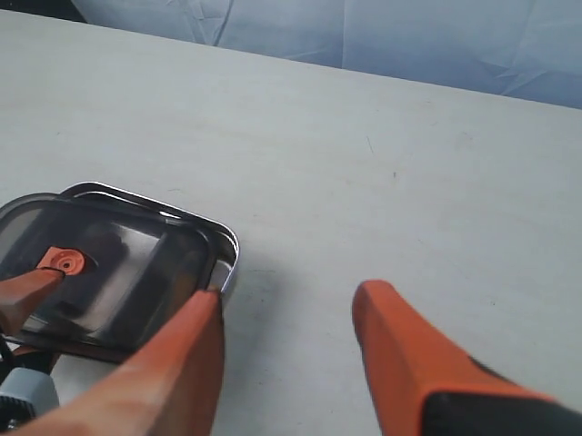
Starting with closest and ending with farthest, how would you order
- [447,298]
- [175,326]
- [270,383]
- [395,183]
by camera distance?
[175,326] → [270,383] → [447,298] → [395,183]

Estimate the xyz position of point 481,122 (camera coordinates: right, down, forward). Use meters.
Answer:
(0.260, -0.104, 0.612)

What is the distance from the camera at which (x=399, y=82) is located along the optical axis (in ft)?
2.18

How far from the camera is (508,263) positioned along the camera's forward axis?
0.49m

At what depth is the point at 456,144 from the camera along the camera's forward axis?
23.24 inches

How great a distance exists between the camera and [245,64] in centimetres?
70.3

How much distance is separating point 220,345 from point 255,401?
1.128 feet

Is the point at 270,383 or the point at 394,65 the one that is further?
the point at 394,65

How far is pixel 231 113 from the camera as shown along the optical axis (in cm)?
64.3

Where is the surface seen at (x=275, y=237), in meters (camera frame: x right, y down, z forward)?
(-0.017, 0.045, 0.520)

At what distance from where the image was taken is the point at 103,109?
657 millimetres

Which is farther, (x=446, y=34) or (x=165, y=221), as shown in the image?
(x=446, y=34)

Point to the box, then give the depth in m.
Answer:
[228,250], 0.457 m

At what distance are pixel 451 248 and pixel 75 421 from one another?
488 mm

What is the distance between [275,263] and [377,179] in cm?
17.1

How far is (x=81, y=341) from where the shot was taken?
38.8cm

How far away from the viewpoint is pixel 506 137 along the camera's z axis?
59.4 centimetres

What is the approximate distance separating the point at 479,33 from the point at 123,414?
2.253 feet
